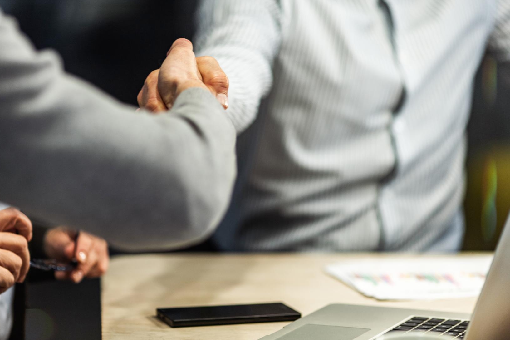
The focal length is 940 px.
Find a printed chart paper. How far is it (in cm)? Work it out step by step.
Position in the image: (414, 277)
Opposite edges: (328, 273), (485, 276)
Apparent size = sqrt((485 - 328)^2 + (276 - 273)^2) = 157 px
Physical size: about 26.0 cm
Depth = focal length * physical size / apparent size = 940 * 26.0 / 157 = 155.7 cm
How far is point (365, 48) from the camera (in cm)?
196.8
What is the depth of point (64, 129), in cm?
94.9
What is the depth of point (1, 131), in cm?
93.1
